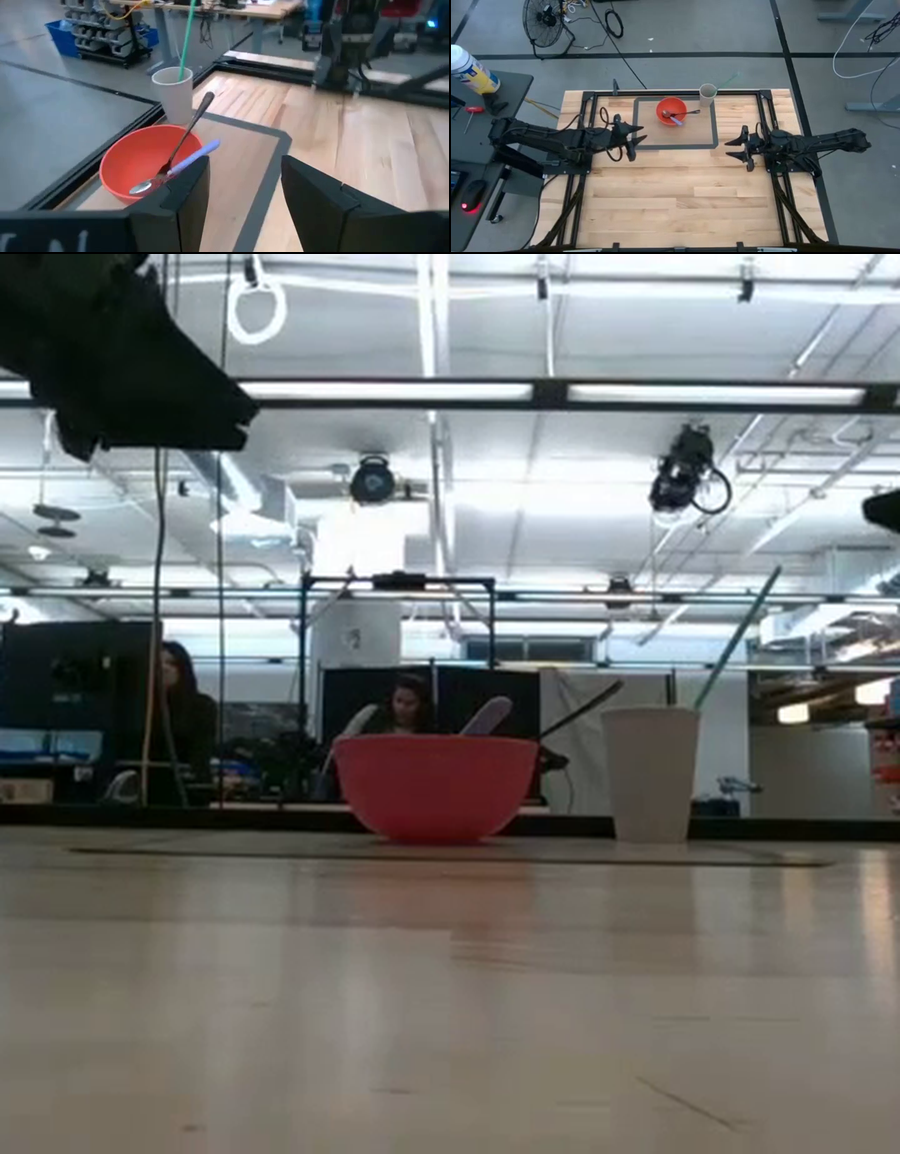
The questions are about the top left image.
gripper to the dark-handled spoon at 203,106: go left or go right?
left

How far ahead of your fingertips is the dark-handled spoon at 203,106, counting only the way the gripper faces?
276 millimeters

